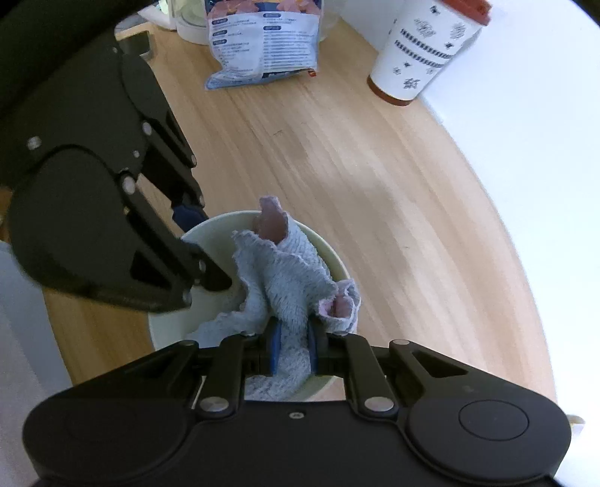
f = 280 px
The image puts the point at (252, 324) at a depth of 134 mm.
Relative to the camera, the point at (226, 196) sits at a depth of 253 mm.
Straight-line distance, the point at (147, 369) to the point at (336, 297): 95 mm.
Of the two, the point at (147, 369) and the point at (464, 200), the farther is the point at (464, 200).
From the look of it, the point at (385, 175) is 288 mm from the camera.
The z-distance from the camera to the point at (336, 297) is 137 mm.
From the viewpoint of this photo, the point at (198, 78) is 277 mm away.
